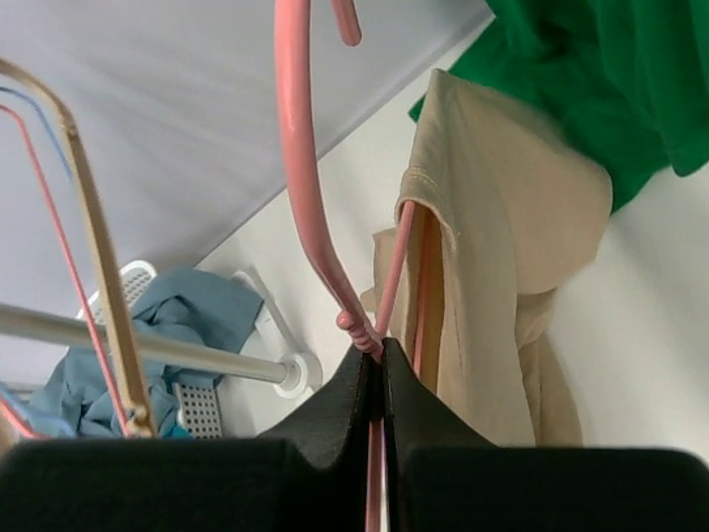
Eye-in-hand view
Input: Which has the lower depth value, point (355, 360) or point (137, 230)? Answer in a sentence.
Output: Point (355, 360) is closer.
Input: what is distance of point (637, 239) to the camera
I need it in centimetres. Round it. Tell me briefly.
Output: About 45 centimeters.
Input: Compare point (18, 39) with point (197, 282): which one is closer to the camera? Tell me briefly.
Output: Closer: point (18, 39)
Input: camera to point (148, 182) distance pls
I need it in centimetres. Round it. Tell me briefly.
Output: Depth: 67 centimeters.
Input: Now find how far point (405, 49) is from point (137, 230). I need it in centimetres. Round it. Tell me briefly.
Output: Around 44 centimeters.
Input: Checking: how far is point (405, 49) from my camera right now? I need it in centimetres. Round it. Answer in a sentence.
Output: It's about 64 centimeters away.
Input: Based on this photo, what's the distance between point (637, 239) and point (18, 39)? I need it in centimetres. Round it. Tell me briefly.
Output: Best guess: 60 centimeters.
